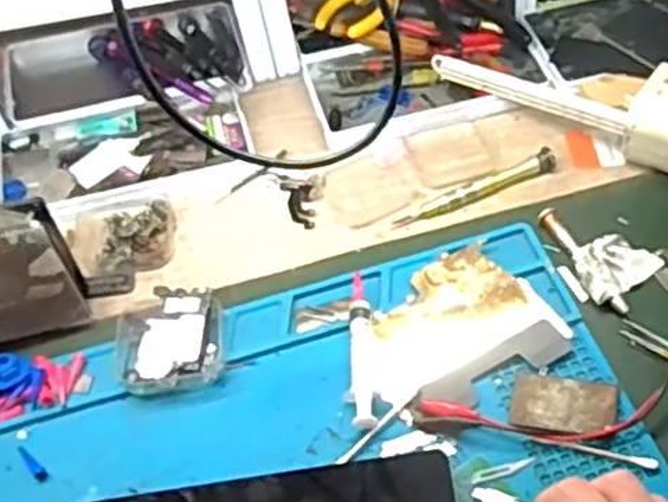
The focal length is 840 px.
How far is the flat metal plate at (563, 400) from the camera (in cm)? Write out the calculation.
Edges: (509, 401), (619, 413)
True span ≈ 6.5 cm
Apparent span = √((619 - 509)² + (413 - 401)²) = 111 px
Depth = focal length · true span / apparent span = 840 · 6.5 / 111 = 49.2 cm
